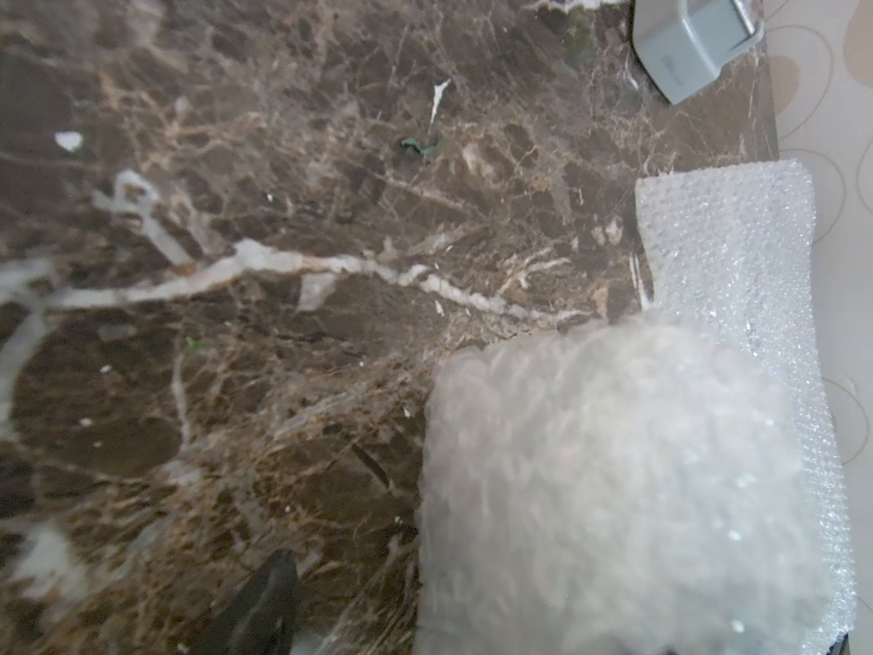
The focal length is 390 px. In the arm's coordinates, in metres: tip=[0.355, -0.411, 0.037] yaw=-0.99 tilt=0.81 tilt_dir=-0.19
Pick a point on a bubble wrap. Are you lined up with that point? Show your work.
Bubble wrap: pixel (728, 222)
Going straight down, the gripper lands at: (378, 542)
Gap right in the picture ≈ 0.256 m
Gap up in the picture ≈ 0.143 m
Picture right, in the arm's axes = (cos(yaw), sin(yaw)) = (cos(-0.99), sin(-0.99)) = (0.549, -0.836)
Picture up, in the arm's axes = (-sin(yaw), cos(yaw)) = (0.836, 0.549)
Move = gap right × picture right + gap up × picture up = 0.256 × (0.549, -0.836) + 0.143 × (0.836, 0.549) = (0.260, -0.136) m
Goal = tip + move = (0.355, -0.411) + (0.260, -0.136) = (0.615, -0.547) m
Length of the move = √(0.260² + (-0.136)²) = 0.293 m
Lined up (within 0.02 m)? 0.293 ≥ 0.02, so no
